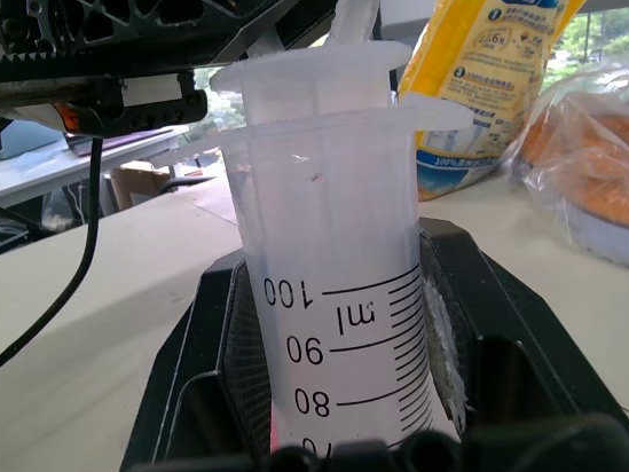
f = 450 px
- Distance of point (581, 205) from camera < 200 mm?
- Nope.
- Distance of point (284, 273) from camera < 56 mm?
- Nope.
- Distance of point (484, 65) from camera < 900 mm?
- Yep.
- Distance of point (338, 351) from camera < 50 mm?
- Nope.
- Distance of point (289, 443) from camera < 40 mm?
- Nope.
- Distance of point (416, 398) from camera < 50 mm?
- Nope.
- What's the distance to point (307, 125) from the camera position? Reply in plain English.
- 73 mm or so.
